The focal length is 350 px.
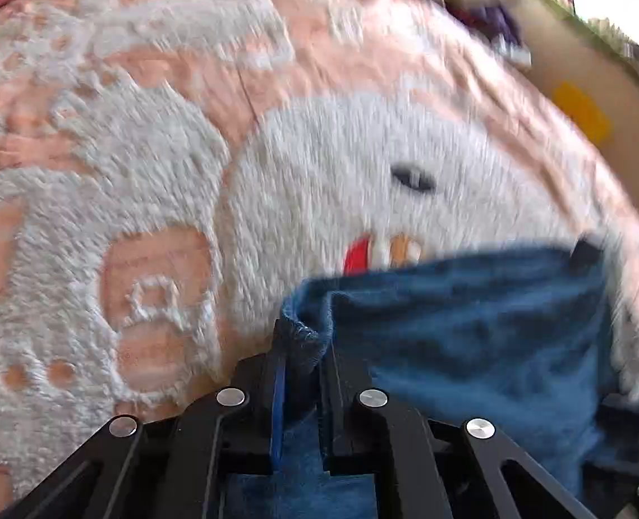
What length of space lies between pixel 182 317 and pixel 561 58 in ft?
5.94

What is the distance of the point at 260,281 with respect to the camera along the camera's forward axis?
0.14m

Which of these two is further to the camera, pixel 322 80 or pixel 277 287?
pixel 322 80

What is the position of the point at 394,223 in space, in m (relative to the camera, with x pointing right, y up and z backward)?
(0.040, 0.019, -0.179)

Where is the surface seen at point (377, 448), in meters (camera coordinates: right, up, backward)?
(0.013, -0.040, -0.064)

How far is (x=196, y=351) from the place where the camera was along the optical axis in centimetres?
11.8

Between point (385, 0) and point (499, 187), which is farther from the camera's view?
point (385, 0)

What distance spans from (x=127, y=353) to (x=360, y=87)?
0.24 m

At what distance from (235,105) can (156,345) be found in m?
0.15

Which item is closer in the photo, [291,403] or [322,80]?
[291,403]

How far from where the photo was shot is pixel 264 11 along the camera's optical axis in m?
0.29

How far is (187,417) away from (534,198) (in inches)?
10.67

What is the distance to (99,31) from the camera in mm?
220

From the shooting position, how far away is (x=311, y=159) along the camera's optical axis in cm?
18.5

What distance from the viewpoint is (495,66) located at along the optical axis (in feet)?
1.33

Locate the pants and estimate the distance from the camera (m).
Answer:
[469, 334], 0.133 m

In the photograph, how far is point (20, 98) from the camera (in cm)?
14.6

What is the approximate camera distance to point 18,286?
103mm
